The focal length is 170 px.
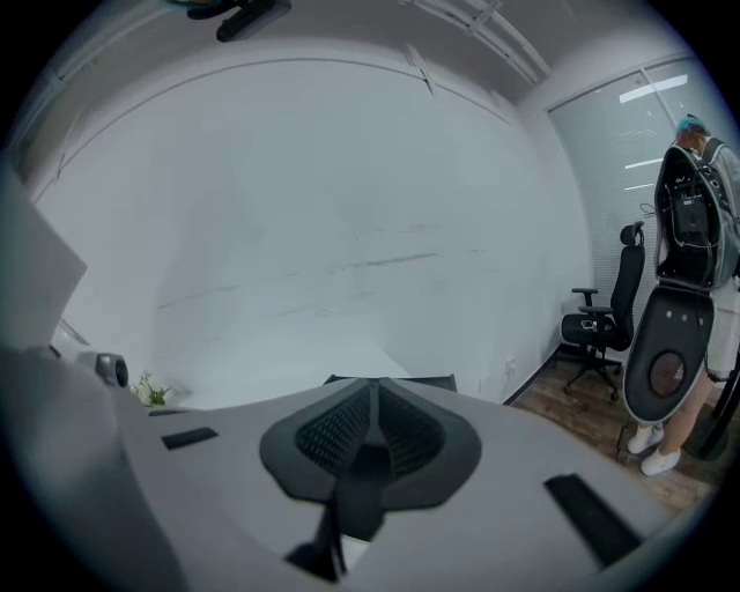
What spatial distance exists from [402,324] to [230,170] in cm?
76.3

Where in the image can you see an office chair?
(601, 324)

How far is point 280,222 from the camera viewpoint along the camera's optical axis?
0.45 m

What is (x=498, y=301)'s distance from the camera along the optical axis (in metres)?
0.79

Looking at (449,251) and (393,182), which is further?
(449,251)

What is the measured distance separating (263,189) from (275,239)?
0.549 ft

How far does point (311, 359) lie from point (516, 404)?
1515 millimetres

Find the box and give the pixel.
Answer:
[405,379]

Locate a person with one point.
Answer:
(725,168)

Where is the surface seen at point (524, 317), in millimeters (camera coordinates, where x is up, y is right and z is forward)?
(-154, 977, 910)

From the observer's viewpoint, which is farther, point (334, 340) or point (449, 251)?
point (449, 251)

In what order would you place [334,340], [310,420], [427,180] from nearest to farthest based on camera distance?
[310,420]
[334,340]
[427,180]

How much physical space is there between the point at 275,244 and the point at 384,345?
46.7 cm

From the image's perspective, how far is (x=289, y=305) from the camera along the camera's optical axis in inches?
18.68

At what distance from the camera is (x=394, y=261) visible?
0.58 metres

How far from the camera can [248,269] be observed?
42.8 centimetres

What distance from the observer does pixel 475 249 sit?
70.8 centimetres

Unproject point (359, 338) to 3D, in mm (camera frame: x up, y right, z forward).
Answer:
(-144, -43, 551)

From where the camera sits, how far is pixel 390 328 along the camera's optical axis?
58.7 cm

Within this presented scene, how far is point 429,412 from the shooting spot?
64 millimetres
